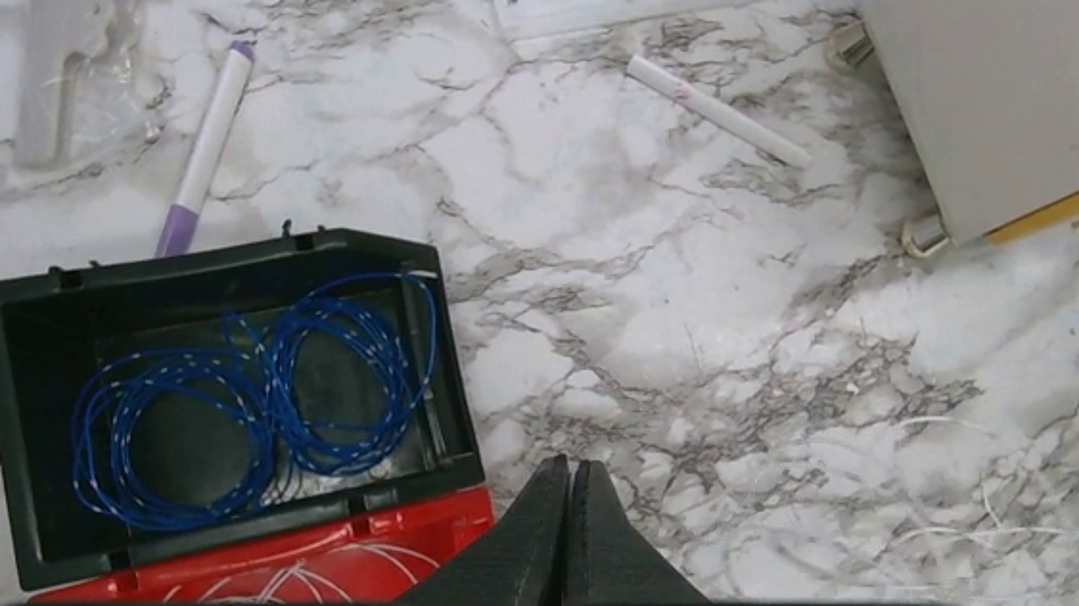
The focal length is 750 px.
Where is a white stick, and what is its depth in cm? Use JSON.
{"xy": [650, 75], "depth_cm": 43.4}
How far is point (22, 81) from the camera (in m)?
0.364
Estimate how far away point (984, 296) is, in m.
0.479
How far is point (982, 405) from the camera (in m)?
0.471
